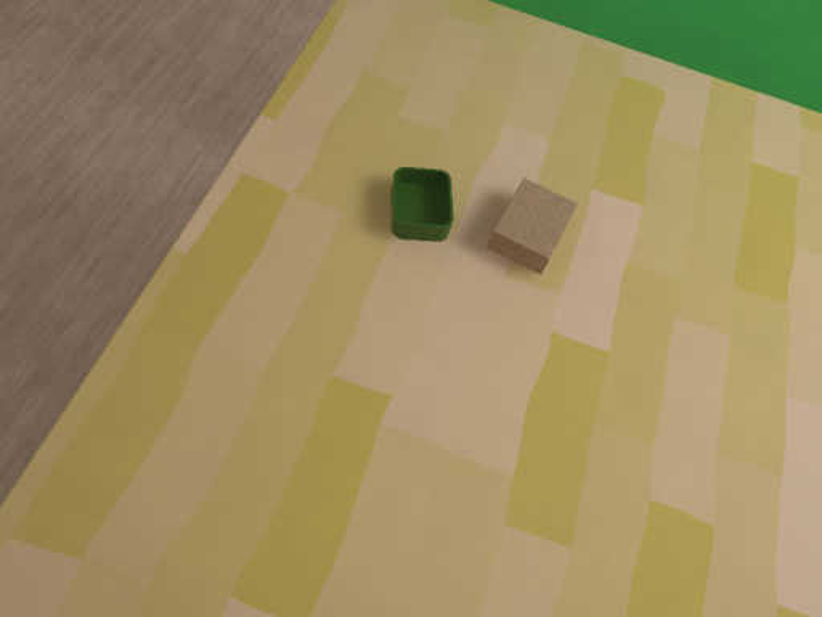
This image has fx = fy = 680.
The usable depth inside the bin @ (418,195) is 0.8 in.
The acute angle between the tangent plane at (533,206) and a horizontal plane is 0 deg.
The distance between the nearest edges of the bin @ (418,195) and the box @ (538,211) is 1.6 in.
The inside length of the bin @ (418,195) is 2.7 in.
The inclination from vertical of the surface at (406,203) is 90 deg.
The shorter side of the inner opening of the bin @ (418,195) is 2.1 in.
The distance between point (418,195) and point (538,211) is 4.9 in.
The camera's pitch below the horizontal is 60 deg.
